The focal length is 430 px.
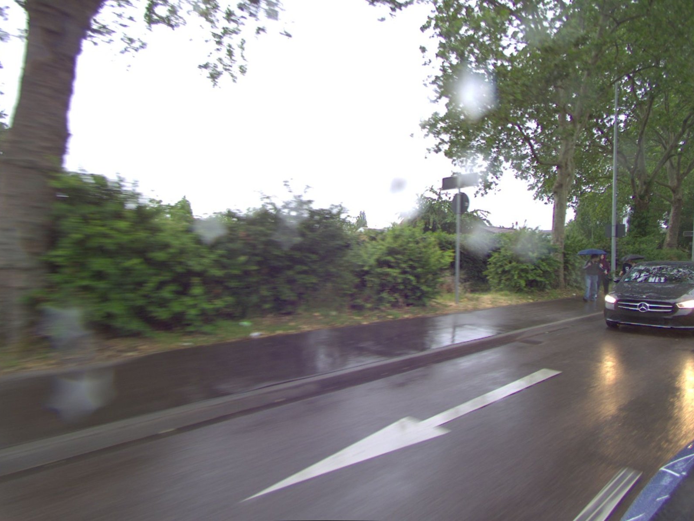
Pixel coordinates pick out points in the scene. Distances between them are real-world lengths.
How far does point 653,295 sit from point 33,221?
441 inches

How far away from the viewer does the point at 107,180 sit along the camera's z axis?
574 cm

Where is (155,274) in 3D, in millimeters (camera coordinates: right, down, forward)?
(-2810, 192, 6197)

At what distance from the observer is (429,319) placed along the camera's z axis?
1013cm

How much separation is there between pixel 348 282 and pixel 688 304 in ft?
22.9

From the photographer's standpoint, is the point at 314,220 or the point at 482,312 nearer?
the point at 314,220

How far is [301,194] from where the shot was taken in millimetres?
8871

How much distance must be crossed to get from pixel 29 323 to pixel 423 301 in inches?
309

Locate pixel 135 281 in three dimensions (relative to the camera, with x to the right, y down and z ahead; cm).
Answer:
(-298, 28, 595)

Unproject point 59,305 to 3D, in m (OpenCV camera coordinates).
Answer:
(-3.58, 0.54, 5.22)

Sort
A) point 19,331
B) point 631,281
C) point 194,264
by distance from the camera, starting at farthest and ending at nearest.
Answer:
1. point 631,281
2. point 194,264
3. point 19,331

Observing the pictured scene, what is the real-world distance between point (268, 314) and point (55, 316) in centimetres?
345

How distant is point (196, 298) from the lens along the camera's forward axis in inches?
256

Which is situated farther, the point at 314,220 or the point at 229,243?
the point at 314,220

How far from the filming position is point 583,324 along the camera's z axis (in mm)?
10485

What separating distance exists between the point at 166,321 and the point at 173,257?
115 cm

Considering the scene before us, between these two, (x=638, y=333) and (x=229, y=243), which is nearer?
(x=229, y=243)

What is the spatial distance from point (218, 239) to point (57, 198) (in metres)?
2.72

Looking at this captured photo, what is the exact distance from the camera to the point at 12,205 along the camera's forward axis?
5125 mm

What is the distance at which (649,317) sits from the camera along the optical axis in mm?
9257

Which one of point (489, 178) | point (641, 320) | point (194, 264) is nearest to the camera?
point (194, 264)

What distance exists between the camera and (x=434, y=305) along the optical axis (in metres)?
11.0

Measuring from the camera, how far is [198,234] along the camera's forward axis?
7.46m
